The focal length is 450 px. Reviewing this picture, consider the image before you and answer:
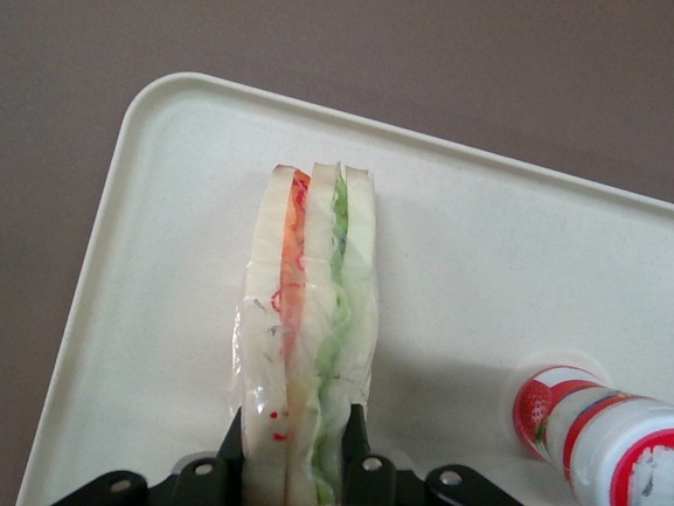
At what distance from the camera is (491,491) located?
103 mm

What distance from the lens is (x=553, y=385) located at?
0.21 metres

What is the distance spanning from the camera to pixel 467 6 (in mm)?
241

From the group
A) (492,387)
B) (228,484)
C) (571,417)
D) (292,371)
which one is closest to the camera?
(228,484)

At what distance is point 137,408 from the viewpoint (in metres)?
0.23

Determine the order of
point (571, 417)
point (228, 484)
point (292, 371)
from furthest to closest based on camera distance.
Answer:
1. point (571, 417)
2. point (292, 371)
3. point (228, 484)

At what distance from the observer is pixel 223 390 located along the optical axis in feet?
0.77

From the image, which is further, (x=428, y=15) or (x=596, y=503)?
(x=428, y=15)

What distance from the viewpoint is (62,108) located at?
0.24m

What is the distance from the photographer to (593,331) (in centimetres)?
23.5

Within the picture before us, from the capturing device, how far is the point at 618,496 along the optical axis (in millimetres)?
152

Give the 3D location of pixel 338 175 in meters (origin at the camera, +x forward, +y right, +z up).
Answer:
(0.206, 0.000, 0.035)

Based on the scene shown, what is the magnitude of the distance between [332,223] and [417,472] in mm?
143

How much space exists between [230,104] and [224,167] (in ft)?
0.11

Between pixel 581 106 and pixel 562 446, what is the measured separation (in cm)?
16.9

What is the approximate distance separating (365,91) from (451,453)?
19.5 cm

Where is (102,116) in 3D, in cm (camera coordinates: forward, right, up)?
(24.1, -12.6, 7.3)

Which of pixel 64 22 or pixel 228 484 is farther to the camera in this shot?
pixel 64 22

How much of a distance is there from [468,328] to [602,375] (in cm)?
7.3

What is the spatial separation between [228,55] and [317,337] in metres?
0.17

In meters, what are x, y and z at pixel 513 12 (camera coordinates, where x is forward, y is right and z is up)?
(0.241, 0.093, 0.126)

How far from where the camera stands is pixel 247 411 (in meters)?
0.14

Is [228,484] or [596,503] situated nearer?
[228,484]
